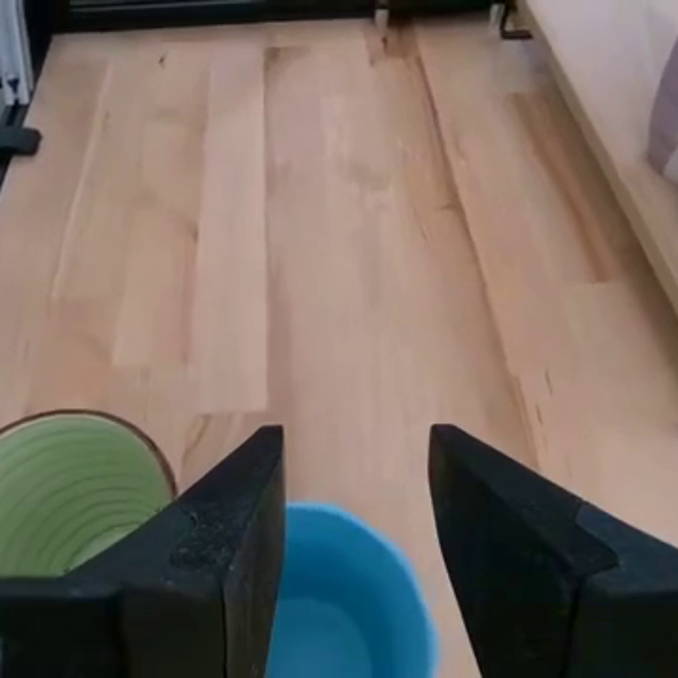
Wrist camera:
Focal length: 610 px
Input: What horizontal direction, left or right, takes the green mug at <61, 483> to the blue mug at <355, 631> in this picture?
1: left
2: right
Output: 2
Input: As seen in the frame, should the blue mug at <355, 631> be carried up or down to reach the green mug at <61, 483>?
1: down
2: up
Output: 2
